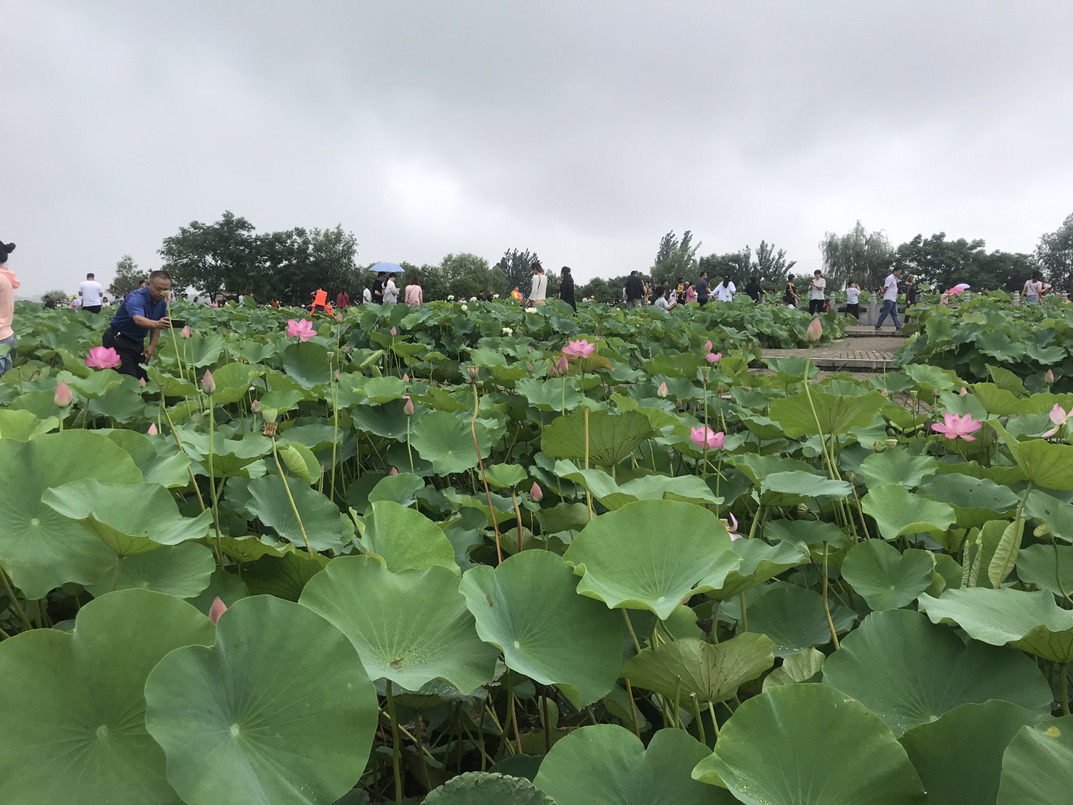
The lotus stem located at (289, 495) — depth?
96.0 in.
